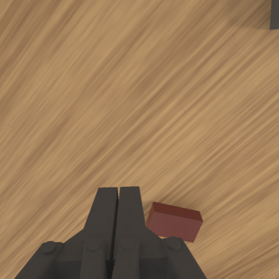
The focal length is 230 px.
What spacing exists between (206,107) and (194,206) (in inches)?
4.66

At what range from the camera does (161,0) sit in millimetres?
187

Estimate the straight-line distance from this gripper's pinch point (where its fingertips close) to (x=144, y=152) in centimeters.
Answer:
13.0

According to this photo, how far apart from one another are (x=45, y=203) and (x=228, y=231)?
8.78 inches

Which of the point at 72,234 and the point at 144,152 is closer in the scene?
the point at 144,152

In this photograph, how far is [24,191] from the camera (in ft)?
0.85

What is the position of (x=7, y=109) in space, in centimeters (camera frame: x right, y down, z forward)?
(-12.9, -3.0, 22.2)

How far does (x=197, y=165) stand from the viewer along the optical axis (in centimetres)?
24.6

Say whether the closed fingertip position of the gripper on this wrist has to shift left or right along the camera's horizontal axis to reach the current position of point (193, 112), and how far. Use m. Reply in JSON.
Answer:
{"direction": "right", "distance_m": 0.062}

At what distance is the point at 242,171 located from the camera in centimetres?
24.9

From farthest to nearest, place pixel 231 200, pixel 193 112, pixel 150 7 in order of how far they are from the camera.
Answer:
pixel 231 200 → pixel 193 112 → pixel 150 7

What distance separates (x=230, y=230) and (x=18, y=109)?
27.7 cm

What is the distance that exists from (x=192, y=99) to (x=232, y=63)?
46 mm

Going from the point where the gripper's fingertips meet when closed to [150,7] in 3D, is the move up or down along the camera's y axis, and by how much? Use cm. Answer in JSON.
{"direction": "up", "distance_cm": 13.9}

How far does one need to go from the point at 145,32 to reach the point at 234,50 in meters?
0.08

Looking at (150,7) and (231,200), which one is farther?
(231,200)

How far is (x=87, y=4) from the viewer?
18.8cm

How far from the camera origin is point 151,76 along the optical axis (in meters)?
0.21

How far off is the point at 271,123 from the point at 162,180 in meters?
0.13

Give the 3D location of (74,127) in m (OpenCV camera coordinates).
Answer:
(-0.066, -0.012, 0.230)

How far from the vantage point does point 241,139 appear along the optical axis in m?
0.23

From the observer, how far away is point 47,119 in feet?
0.74

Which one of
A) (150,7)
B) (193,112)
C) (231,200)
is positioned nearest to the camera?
(150,7)

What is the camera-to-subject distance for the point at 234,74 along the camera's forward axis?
0.21 metres

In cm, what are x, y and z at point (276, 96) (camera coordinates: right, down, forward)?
(13.1, -4.2, 21.7)

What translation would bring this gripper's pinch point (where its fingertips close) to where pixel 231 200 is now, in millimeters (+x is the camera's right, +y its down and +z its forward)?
(116, 41, 151)

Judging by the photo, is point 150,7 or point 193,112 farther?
point 193,112
